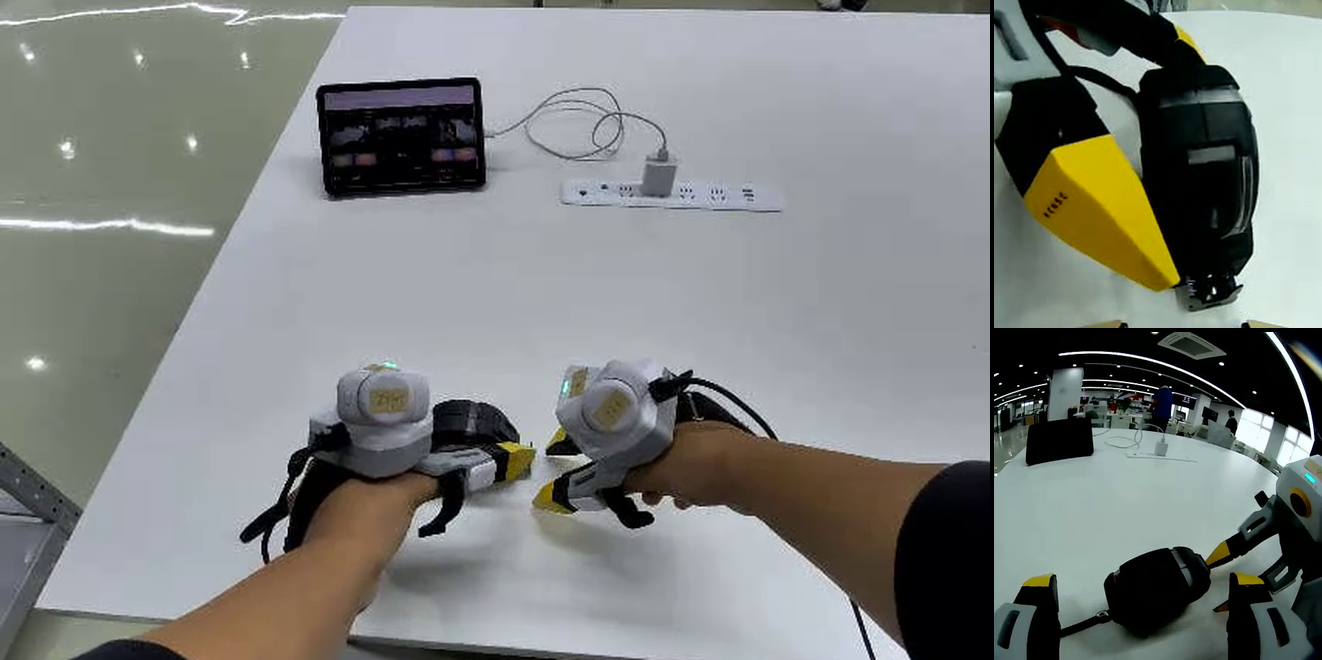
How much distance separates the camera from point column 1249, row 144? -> 4.0 inches
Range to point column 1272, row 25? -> 15.1 inches
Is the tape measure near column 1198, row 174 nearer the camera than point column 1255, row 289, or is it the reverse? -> The tape measure near column 1198, row 174
